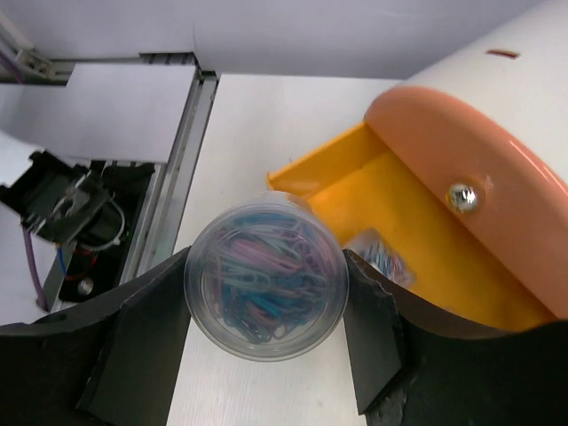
How far does the camera sit from the surface at (432, 133)? Roughly 23 centimetres
Camera-to-surface at (234, 265) range? Roughly 12 centimetres
Are the camera and the surface at (342, 108) more than 110 centimetres apart? No
what is distance of the surface at (209, 361) to the camera Roughly 39 centimetres
is the surface at (52, 130) more distant from the lens than the surface at (508, 15) Yes
In this picture, how far from the camera is the surface at (326, 324)? Roughly 12 centimetres
Judging from the image, how far is the surface at (52, 130) from the surface at (342, 108)? Roughly 46 centimetres
Determine the distance from the surface at (209, 361) to the surface at (234, 265). Roughly 32 centimetres
